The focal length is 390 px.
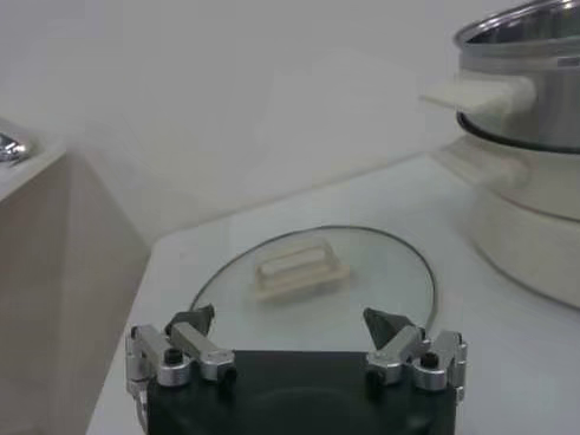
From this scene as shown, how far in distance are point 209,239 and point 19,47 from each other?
0.389m

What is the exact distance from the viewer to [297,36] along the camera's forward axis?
1.899ft

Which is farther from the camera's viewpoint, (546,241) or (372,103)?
(372,103)

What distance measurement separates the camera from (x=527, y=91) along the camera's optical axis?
266 millimetres

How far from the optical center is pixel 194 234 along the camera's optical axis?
2.163 feet

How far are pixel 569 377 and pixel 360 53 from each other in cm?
49.3

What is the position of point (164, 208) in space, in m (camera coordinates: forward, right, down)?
(0.676, -0.221, -0.015)

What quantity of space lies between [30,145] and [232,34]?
33.9 cm

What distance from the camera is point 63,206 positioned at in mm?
649

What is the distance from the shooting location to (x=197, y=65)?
0.580 meters

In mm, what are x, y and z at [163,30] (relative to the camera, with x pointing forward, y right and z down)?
(553, -183, -270)

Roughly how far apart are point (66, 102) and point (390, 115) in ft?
1.683

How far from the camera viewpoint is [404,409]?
5.06 inches

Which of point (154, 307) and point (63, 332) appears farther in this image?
point (63, 332)

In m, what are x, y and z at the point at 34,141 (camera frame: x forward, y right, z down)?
(0.579, -0.393, -0.117)

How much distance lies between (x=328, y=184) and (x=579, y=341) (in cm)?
43.2

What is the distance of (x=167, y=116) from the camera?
0.606 meters

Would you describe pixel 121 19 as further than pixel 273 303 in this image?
Yes

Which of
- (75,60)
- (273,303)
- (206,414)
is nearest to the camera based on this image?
(206,414)

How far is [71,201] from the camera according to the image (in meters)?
0.647

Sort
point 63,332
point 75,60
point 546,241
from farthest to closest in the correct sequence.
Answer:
point 63,332 > point 75,60 > point 546,241

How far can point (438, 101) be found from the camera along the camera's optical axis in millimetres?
306
